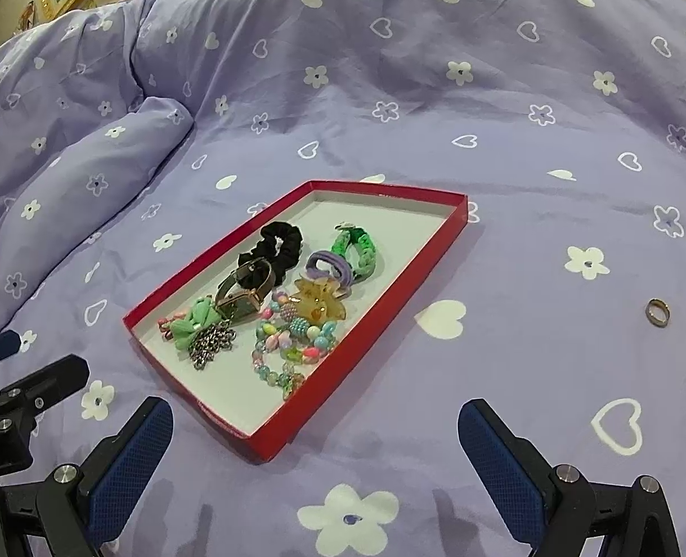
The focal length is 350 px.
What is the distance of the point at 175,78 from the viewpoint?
0.652 m

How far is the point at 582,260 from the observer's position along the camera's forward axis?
0.799ft

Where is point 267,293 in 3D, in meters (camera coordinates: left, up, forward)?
(0.063, -0.013, 0.283)

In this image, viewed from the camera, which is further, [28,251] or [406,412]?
[28,251]

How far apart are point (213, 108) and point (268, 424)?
2.308 feet

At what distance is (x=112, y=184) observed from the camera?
549 mm

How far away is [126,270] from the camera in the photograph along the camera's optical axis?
0.399m

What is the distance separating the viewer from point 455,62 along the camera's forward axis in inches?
17.61

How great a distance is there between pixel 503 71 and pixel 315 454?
563mm

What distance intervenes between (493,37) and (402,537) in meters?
0.618

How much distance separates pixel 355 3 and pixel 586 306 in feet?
1.786

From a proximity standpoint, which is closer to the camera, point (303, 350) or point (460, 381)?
point (460, 381)

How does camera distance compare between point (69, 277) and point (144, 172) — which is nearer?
point (69, 277)

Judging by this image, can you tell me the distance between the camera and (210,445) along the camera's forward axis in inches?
7.09

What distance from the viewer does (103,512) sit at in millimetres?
53

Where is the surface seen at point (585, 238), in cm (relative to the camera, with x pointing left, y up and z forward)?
(-22.4, 4.0, 26.0)

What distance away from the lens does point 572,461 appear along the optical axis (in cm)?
12.9

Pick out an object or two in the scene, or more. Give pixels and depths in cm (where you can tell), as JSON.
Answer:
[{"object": "small ring", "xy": [658, 312]}, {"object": "red tray", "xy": [418, 274], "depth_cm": 26.1}, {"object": "bed", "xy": [362, 83], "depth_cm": 50.7}]
